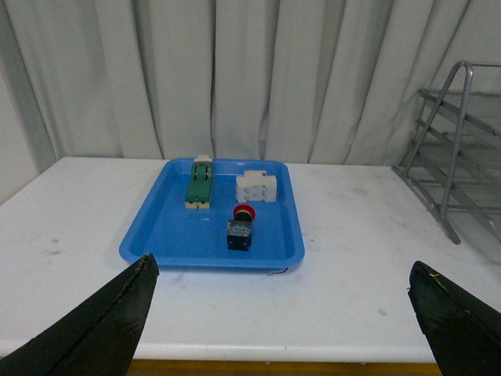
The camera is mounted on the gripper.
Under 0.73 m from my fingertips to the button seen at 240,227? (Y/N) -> Y
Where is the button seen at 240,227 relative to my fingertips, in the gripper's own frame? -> left by 0.023 m, down by 0.218 m, forward by 0.313 m
